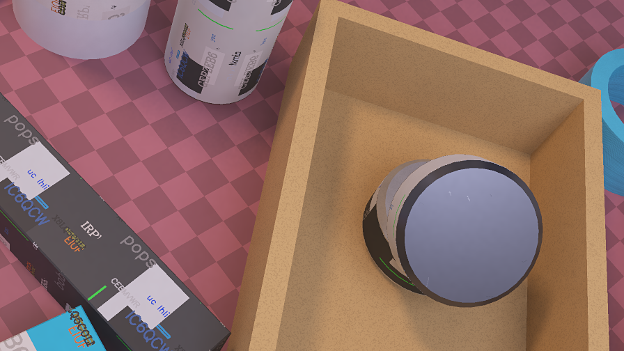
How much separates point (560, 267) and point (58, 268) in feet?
0.99

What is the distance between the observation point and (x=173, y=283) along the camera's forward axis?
0.48 metres

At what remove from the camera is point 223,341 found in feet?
1.57

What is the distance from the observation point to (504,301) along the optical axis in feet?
1.91

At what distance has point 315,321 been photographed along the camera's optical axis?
0.54 metres

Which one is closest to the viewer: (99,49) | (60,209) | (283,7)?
(60,209)

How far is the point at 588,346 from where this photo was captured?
498 millimetres

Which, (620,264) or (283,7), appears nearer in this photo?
(283,7)

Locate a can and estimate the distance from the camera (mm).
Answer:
(464, 230), 500 mm

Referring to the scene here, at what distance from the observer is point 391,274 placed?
1.825 ft

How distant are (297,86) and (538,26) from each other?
27.1cm

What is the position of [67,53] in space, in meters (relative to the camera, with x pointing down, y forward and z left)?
(-0.078, 0.578, 0.158)

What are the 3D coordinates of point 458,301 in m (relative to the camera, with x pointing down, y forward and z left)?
(0.071, 0.505, -0.083)

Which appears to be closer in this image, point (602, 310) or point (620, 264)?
point (602, 310)

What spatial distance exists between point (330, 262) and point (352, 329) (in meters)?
0.04

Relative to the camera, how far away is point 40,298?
1.626 feet

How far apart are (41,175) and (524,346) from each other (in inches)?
12.38

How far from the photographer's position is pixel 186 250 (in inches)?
21.13
